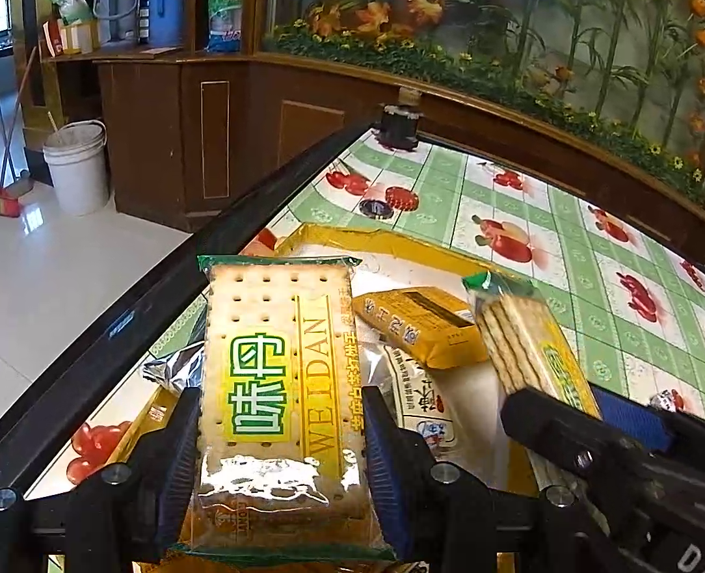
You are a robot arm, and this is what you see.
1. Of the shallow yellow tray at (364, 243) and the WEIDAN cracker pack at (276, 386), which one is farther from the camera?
the shallow yellow tray
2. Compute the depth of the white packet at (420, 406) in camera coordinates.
19.7 cm
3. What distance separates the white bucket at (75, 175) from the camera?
138.9 cm
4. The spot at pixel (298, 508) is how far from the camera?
8.8 cm
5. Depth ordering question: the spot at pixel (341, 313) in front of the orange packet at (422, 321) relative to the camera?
yes
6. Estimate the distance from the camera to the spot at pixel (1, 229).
134.9 cm
